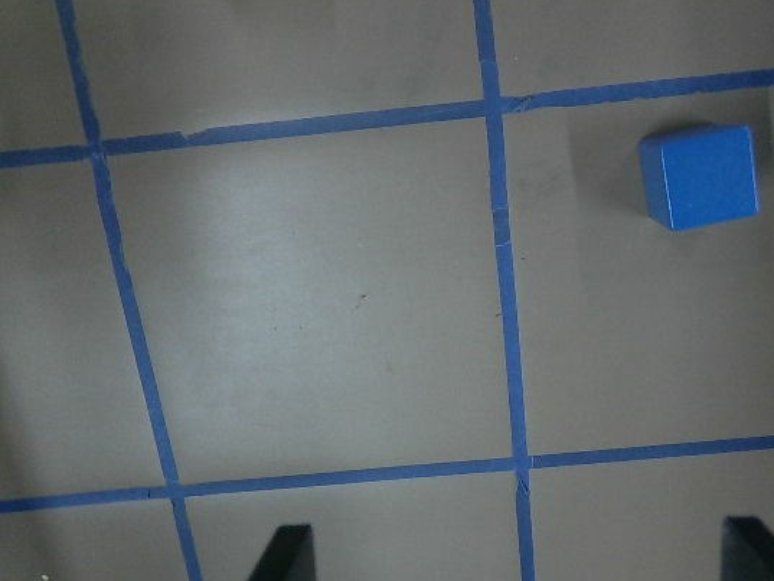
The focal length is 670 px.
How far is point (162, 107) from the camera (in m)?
0.408
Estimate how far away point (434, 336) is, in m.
0.444
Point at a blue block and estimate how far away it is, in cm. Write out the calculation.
Location: (699, 170)
Edge pixels: (645, 184), (754, 168)
Apparent span = √((754 - 645)² + (184 - 168)²) = 110 px
True span ≈ 6.0 cm
Distance from the camera = focal length × true span / apparent span = 670 × 6.0 / 110 = 36.5 cm
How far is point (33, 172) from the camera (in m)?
0.420
